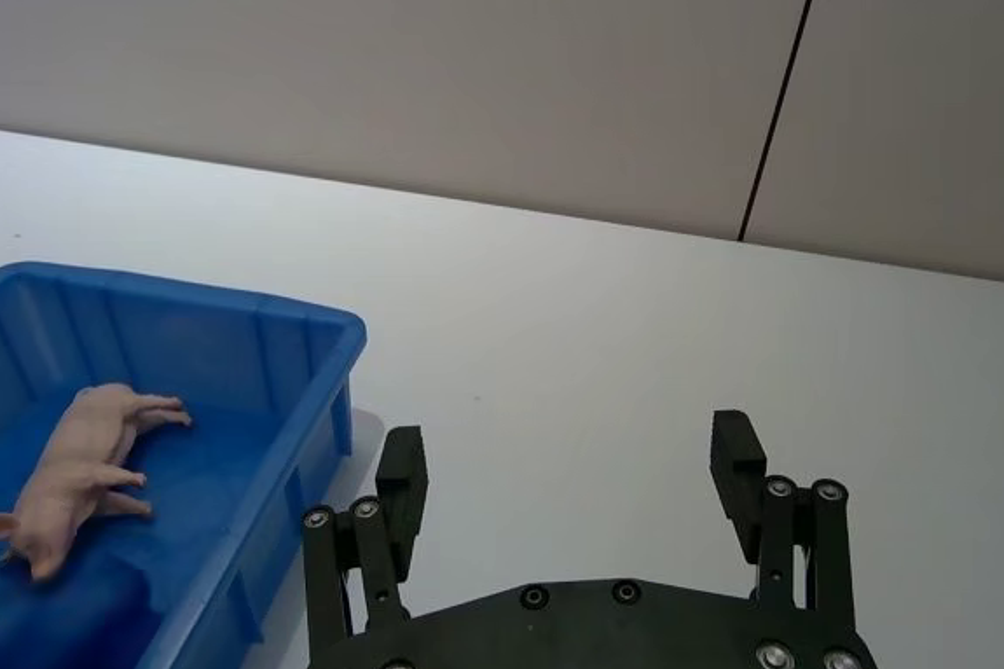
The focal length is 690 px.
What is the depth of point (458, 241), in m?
0.514
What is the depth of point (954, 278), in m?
0.541
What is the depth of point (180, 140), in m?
0.582
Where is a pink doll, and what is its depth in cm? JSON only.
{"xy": [82, 482], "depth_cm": 28.0}
